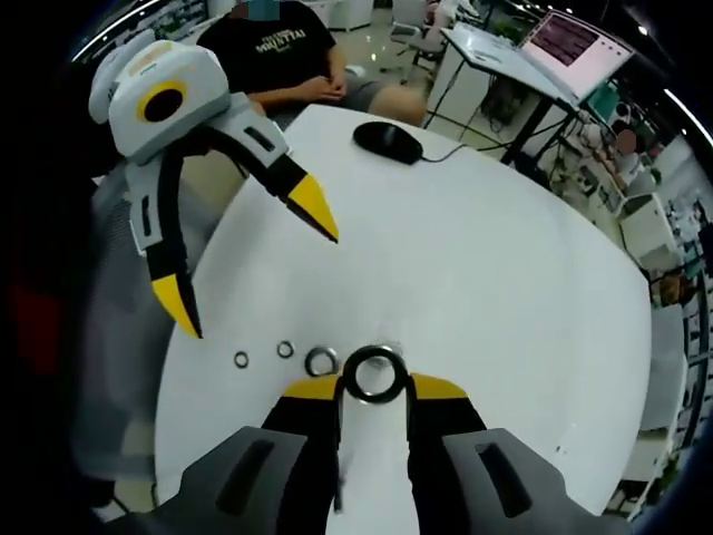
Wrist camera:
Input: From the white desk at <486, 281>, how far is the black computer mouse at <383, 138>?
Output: ~24.7 cm.
